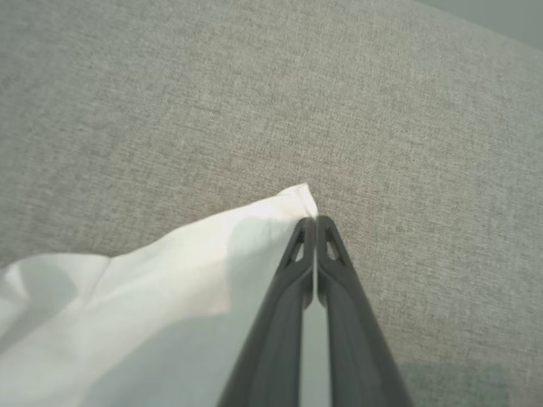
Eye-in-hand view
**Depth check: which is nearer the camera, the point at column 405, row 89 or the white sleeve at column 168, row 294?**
the white sleeve at column 168, row 294

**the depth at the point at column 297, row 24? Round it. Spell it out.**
five inches

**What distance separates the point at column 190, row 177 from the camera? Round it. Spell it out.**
four inches

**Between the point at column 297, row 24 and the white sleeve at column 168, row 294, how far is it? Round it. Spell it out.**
five inches

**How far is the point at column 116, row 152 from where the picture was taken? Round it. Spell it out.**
four inches

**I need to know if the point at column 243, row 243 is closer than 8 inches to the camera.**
yes

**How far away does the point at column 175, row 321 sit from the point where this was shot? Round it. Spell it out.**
four inches

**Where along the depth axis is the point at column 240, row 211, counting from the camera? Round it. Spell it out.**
four inches

